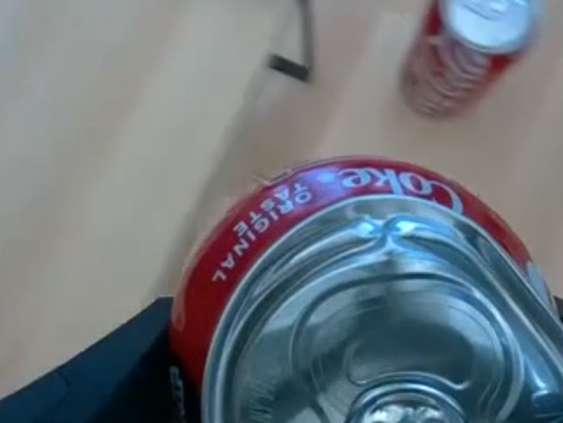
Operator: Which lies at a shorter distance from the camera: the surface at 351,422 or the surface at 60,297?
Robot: the surface at 351,422
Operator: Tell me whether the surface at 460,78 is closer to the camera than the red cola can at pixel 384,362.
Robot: no
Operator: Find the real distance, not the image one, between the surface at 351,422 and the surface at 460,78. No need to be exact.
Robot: 0.31 m
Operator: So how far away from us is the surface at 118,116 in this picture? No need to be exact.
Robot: 0.30 m
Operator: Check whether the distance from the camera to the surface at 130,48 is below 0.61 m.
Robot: yes
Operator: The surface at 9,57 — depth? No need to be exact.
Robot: 0.30 m
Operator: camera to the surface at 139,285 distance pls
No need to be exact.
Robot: 0.29 m
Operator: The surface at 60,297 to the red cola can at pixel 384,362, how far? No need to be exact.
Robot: 0.25 m
